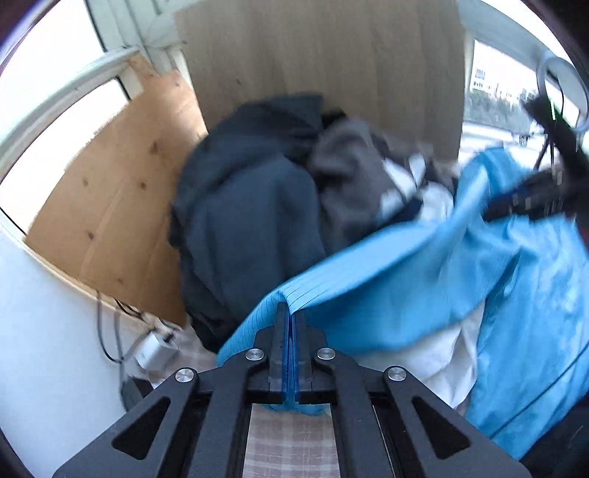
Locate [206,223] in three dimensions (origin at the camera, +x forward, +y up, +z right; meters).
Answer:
(0.179, 0.021, -0.071)

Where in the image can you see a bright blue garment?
(405, 286)

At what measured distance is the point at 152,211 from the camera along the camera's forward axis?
27.6 cm

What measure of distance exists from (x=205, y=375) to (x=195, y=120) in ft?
1.557

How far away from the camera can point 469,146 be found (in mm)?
407

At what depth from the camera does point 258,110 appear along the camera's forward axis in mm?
306

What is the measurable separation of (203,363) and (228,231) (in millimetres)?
210

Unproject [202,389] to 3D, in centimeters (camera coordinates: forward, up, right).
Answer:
(6.3, -4.9, -3.1)

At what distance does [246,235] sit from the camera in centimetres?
17.4

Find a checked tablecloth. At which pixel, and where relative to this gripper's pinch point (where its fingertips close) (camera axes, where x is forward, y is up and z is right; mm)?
(291, 441), offset (71, -201, 0)

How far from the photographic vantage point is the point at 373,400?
0.204 ft

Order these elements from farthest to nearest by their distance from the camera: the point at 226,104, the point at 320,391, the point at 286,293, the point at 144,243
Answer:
the point at 226,104
the point at 144,243
the point at 286,293
the point at 320,391

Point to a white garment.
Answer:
(441,353)

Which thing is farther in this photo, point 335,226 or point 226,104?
point 226,104

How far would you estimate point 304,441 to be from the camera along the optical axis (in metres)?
0.200

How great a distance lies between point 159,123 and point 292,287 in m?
0.368

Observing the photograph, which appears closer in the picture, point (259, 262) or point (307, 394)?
point (307, 394)

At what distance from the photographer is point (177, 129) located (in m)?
0.335

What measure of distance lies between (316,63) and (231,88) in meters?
0.152

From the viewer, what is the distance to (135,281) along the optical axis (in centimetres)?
23.3
